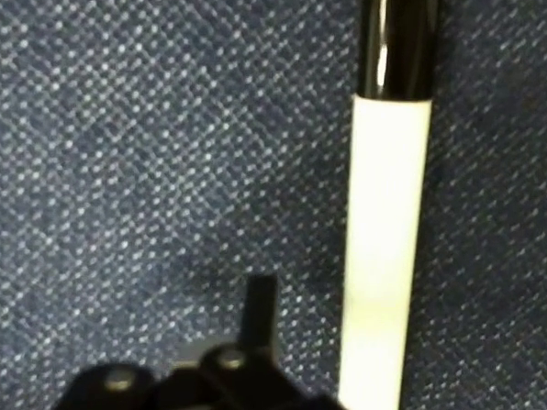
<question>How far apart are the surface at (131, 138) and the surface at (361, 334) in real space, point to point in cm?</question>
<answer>7.5 cm.</answer>
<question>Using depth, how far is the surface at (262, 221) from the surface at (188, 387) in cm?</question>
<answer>6.1 cm.</answer>
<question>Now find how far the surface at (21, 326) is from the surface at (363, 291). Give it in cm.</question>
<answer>9.2 cm.</answer>
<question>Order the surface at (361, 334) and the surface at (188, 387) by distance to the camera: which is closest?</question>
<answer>The surface at (188, 387).</answer>
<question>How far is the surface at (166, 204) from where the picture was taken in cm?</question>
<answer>17.0 cm.</answer>
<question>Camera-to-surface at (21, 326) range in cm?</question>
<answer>18.2 cm.</answer>
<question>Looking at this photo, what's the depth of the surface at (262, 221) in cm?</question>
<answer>17.1 cm.</answer>
